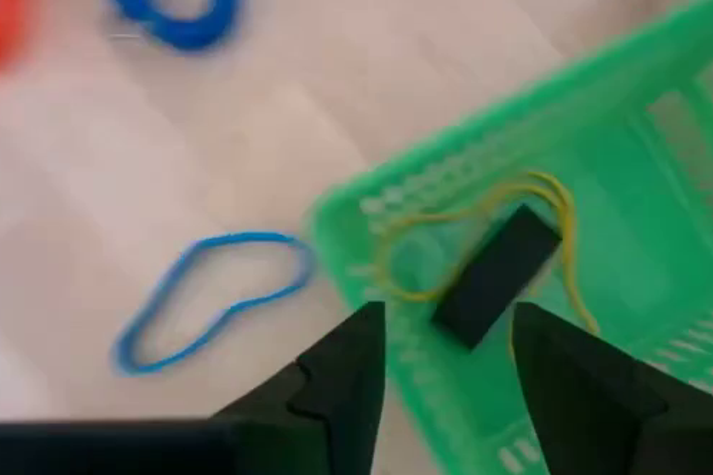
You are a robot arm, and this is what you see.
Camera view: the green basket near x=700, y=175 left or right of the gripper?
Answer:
right
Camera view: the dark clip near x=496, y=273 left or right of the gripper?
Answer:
right
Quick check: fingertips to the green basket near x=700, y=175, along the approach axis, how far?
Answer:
roughly 8.6 centimeters
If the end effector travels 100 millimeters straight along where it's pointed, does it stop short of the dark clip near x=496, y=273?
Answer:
no
